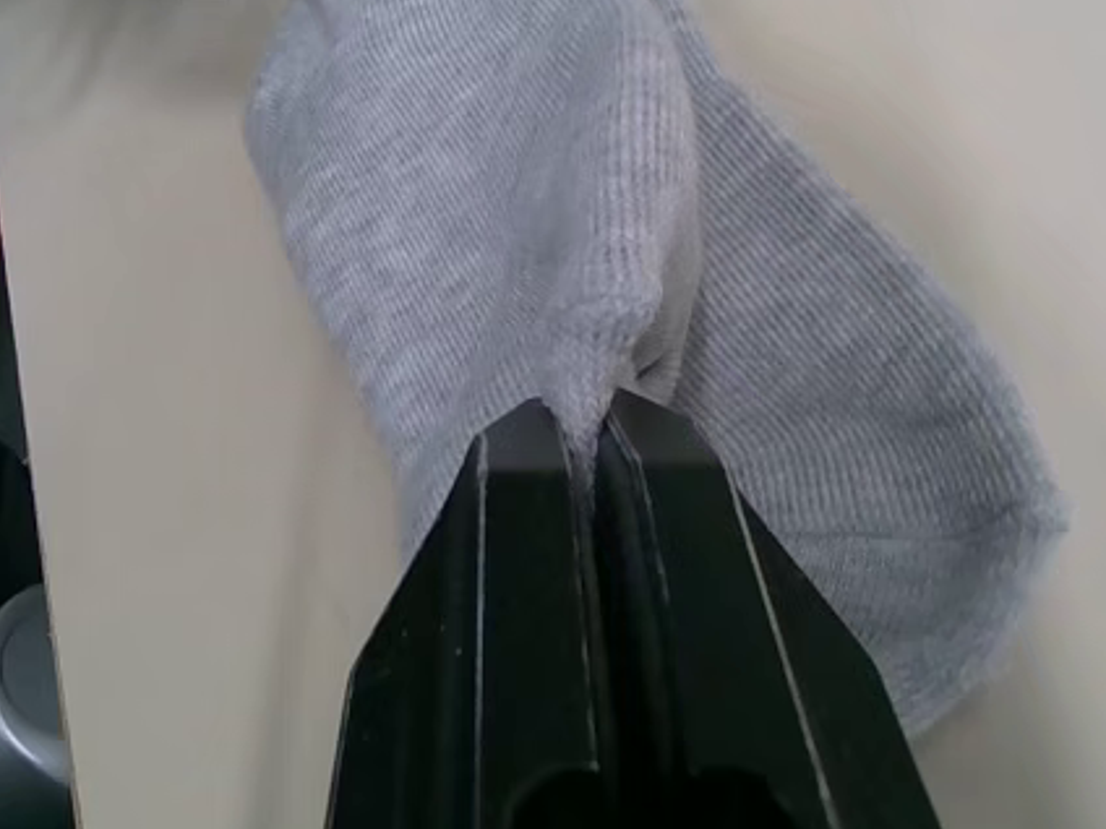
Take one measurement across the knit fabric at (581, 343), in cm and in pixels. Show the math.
Physical size ≈ 7.2 cm
Endpoints: (400, 488), (810, 162)
Size in pixels = √((810 − 400)² + (488 − 162)²) = 524 px
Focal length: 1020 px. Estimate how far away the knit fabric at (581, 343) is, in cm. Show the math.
Depth = focal length × physical size ÷ size in pixels = 1020 × 7.2 ÷ 524 = 14.0 cm
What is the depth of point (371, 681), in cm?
6.3
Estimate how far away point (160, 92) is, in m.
0.266
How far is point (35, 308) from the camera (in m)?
0.247
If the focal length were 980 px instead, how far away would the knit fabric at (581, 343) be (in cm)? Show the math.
Depth = focal length × physical size ÷ size in pixels = 980 × 7.2 ÷ 524 = 13.5 cm
